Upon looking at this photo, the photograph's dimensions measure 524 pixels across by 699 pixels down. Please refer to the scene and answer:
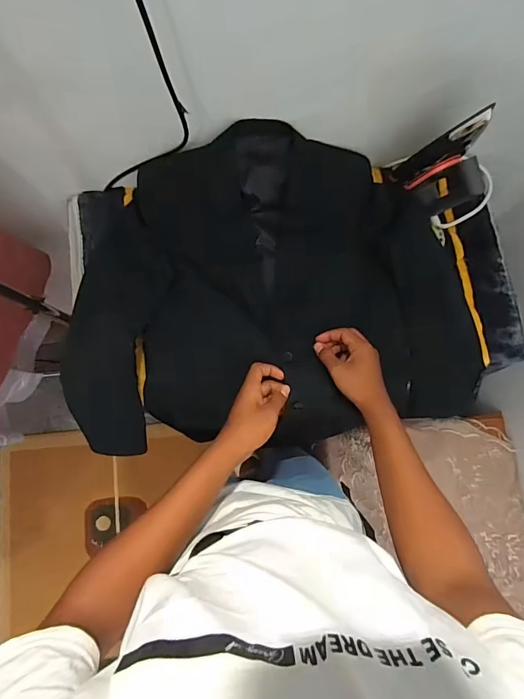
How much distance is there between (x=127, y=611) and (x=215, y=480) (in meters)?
0.161

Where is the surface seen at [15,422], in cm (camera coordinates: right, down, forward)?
(-97.2, 28.7, 149.1)

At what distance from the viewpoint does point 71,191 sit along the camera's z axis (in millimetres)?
713

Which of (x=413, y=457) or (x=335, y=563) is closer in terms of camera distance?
(x=335, y=563)

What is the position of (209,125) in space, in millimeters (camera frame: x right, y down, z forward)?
(-79, -337, 569)

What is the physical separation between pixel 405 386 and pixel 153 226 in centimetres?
53.2

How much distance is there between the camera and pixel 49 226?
2.605 feet

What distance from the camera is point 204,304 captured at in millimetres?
679

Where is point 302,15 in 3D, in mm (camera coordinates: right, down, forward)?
(55, -444, 504)

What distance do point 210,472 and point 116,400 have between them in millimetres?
260

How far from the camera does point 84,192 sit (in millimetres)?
714

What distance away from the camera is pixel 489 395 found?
1155mm

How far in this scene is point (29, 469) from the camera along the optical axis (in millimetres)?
1537

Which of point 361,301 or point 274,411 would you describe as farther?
point 361,301

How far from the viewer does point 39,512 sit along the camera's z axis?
4.971 ft

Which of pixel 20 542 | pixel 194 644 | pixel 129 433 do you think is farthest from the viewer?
pixel 20 542

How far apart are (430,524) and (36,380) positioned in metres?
0.923

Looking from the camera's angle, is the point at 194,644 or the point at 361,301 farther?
the point at 361,301

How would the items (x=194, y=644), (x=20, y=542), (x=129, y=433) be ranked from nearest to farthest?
(x=194, y=644)
(x=129, y=433)
(x=20, y=542)

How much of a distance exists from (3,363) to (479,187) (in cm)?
91.2

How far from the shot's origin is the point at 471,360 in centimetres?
66.3

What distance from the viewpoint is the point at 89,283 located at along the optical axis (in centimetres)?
66.9

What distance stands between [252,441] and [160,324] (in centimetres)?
28.9
